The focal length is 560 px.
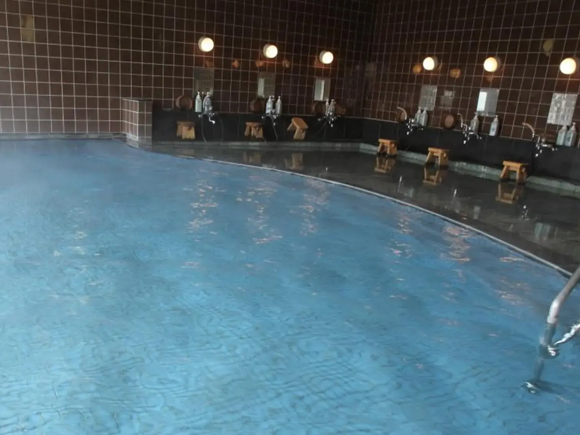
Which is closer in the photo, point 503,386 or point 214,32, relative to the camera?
point 503,386

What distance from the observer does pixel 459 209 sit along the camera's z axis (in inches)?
241

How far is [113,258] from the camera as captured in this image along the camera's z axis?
4.10 m

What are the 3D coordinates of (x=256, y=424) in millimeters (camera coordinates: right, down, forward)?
(-148, 901, 2338)

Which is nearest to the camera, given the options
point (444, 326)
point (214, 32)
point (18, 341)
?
point (18, 341)

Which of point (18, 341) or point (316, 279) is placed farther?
point (316, 279)

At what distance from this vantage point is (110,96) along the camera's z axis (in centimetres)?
935

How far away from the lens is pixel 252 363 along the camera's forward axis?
2828 mm

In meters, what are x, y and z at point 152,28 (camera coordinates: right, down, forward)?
(-2.27, -3.06, 9.40)

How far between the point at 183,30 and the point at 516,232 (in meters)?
6.65

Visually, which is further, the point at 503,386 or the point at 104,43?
the point at 104,43

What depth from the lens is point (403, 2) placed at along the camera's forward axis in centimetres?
1072

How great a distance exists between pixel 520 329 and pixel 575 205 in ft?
13.5

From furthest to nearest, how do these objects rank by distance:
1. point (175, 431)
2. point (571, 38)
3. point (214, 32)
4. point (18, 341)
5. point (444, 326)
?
point (214, 32) → point (571, 38) → point (444, 326) → point (18, 341) → point (175, 431)

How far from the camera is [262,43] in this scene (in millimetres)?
10434

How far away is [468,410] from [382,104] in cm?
916

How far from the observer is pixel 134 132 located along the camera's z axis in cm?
923

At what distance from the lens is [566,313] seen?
3712 millimetres

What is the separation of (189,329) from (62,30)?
7.22 meters

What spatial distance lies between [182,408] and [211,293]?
1.31m

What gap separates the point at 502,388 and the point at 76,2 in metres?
8.37

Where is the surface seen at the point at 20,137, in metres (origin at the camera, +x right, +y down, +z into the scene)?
(-4.28, -1.25, 8.76)

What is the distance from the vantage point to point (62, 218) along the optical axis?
499 cm
